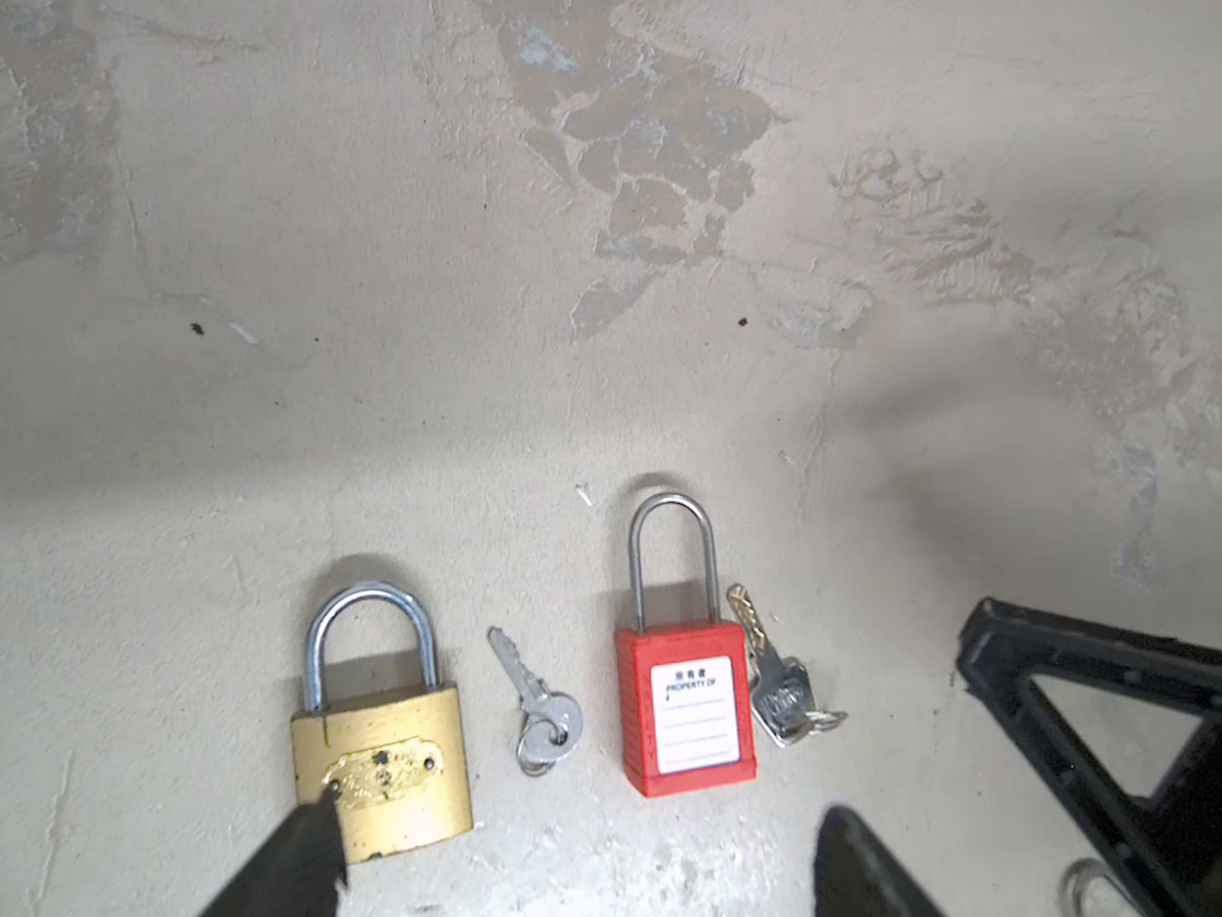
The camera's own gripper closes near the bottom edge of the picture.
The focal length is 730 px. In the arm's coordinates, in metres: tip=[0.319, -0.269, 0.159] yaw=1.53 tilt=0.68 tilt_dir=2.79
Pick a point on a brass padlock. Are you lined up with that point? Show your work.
Brass padlock: pixel (383, 775)
Where the gripper would land, going straight down: (463, 698)
Gap right in the picture ≈ -0.022 m
Gap up in the picture ≈ -0.019 m
Picture right, in the arm's axes = (cos(yaw), sin(yaw)) = (cos(1.53), sin(1.53)) = (0.041, 0.999)
Picture up, in the arm's axes = (-sin(yaw), cos(yaw)) = (-0.999, 0.041)
Move = gap right × picture right + gap up × picture up = -0.022 × (0.041, 0.999) + (-0.019) × (-0.999, 0.041) = (0.018, -0.023) m
Target = tip + move = (0.319, -0.269) + (0.018, -0.023) = (0.337, -0.292) m
Distance to move = √(0.018² + (-0.023)²) = 0.029 m
Lined up (within 0.02 m)? 0.029 ≥ 0.02, so no
